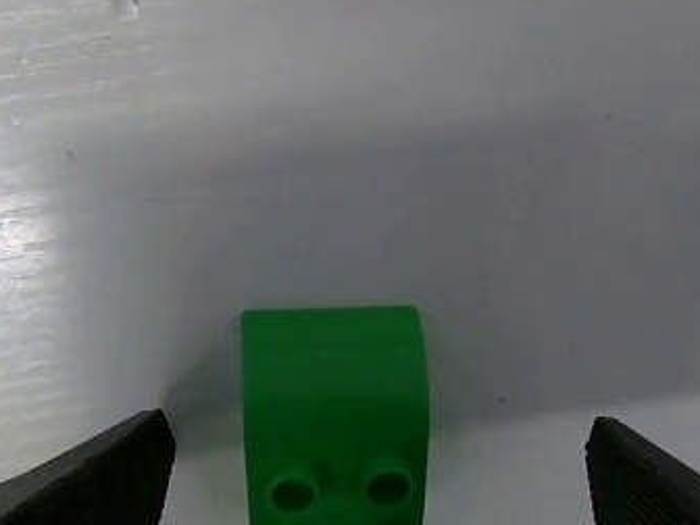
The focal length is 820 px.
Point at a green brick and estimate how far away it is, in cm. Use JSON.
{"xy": [332, 394], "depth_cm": 13.0}
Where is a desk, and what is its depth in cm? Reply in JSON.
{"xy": [619, 76], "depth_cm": 13.6}
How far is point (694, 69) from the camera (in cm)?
13.7
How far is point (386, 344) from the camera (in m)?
0.138
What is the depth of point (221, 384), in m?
0.152
